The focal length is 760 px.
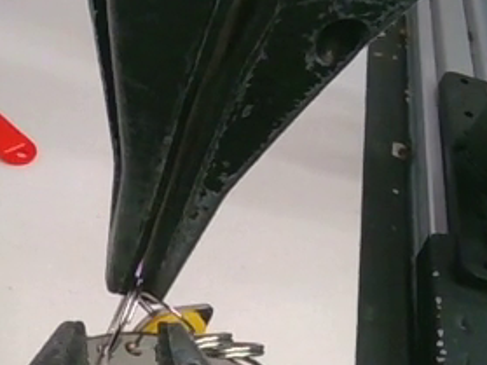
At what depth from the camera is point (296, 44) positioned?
0.119m

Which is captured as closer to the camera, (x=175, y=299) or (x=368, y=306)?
(x=175, y=299)

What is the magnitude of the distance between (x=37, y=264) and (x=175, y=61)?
24.9 cm

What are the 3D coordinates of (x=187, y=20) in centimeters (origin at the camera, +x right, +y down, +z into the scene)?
(-0.9, -2.4, 11.5)

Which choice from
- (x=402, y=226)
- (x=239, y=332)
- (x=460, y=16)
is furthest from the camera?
(x=460, y=16)

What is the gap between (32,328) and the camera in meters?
0.320

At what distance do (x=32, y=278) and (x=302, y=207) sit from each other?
0.534ft

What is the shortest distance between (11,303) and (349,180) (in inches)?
8.72

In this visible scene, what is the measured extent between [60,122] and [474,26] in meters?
0.374

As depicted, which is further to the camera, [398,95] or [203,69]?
[398,95]

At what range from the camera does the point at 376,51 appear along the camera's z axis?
1.948 feet

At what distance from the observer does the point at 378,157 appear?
0.500 meters

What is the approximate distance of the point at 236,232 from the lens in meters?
0.403

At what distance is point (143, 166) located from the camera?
0.447 ft

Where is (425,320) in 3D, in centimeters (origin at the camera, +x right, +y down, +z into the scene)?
(9.1, 7.1, 39.7)

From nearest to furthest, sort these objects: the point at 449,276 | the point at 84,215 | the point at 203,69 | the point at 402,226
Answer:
the point at 203,69 → the point at 84,215 → the point at 449,276 → the point at 402,226

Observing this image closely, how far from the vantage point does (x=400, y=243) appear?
44.8 cm

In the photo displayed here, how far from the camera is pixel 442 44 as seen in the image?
0.608 metres

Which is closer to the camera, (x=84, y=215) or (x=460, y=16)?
(x=84, y=215)

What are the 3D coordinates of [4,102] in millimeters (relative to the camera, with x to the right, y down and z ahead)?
(-139, -47, 427)

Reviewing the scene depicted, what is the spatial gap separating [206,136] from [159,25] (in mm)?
24

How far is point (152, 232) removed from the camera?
0.487 feet
